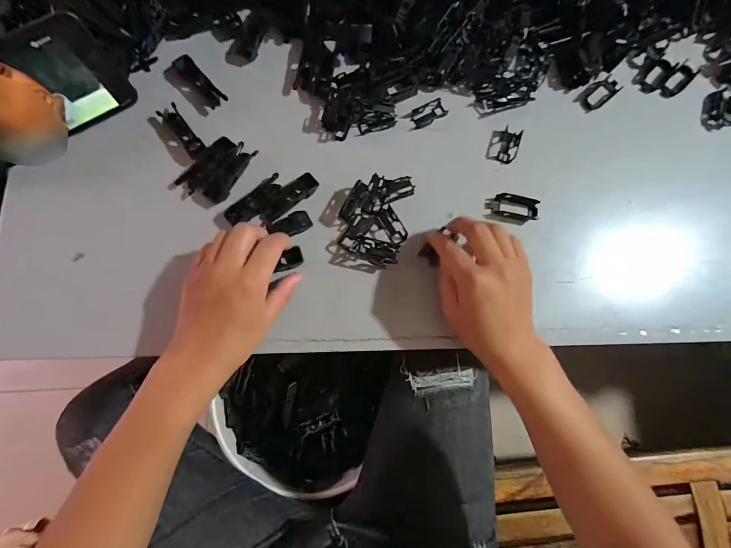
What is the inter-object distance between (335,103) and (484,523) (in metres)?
0.52

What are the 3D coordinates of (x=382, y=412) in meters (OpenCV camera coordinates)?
(0.023, 0.186, 0.452)

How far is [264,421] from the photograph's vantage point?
0.50 meters

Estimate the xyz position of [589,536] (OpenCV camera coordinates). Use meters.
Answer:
(0.177, 0.207, 0.267)

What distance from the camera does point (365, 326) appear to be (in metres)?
0.33

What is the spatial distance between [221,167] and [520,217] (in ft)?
1.02

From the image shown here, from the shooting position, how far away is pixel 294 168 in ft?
1.12

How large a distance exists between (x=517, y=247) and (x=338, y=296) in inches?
6.60

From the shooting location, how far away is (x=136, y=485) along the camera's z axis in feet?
0.81

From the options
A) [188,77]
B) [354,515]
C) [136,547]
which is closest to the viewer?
[136,547]

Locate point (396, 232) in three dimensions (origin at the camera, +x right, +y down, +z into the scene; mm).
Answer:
(32, -43, 345)

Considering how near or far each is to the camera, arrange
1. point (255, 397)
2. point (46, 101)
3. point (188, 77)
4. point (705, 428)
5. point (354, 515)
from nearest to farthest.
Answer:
point (46, 101)
point (188, 77)
point (354, 515)
point (255, 397)
point (705, 428)

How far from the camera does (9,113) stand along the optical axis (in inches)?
11.69

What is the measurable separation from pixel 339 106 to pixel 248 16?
154 millimetres

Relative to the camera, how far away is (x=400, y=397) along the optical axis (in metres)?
0.44

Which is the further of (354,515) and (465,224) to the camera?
(354,515)

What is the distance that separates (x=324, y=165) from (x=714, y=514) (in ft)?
2.69

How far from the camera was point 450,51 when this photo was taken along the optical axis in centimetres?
37.1

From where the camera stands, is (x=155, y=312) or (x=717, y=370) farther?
(x=717, y=370)

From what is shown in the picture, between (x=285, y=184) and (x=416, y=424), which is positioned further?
(x=416, y=424)

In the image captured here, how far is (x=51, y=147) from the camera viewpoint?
0.32m

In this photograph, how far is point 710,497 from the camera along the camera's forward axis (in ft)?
1.82

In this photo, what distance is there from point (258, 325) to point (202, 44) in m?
0.31
